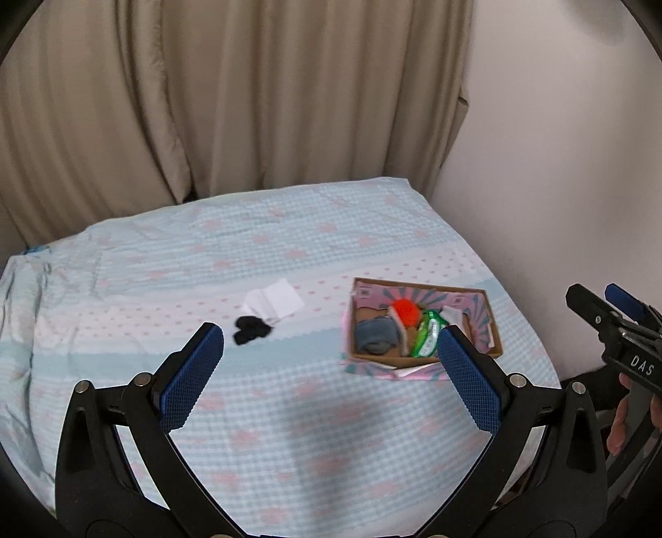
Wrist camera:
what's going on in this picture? a gripper with two black fingers is over a bed with a pale blue and white patterned cover, where there's an open box of small items plus a black item and a white item lying beside each other, with beige curtains behind.
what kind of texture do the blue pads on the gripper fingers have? the blue pads have a fine, dotted, grid-like texture.
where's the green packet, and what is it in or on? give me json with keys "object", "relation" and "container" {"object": "green packet", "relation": "in", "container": "open box"}
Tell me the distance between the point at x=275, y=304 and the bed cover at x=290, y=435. 30.0 cm.
